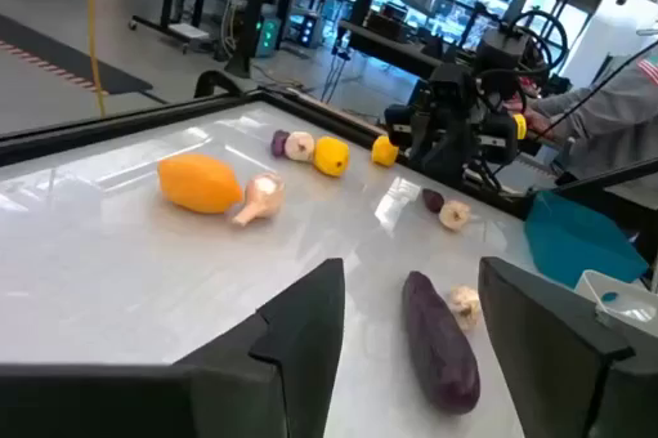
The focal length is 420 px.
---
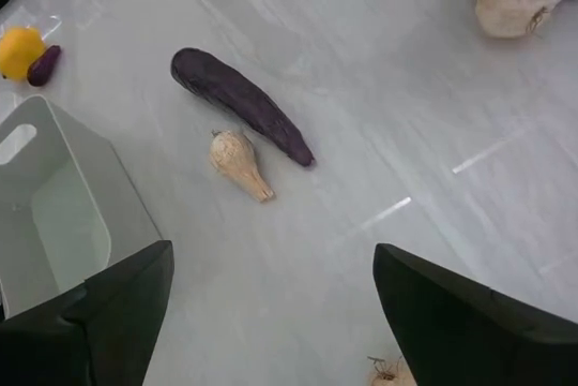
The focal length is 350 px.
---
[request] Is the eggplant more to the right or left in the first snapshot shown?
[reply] Right
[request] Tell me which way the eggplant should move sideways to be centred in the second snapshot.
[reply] Right
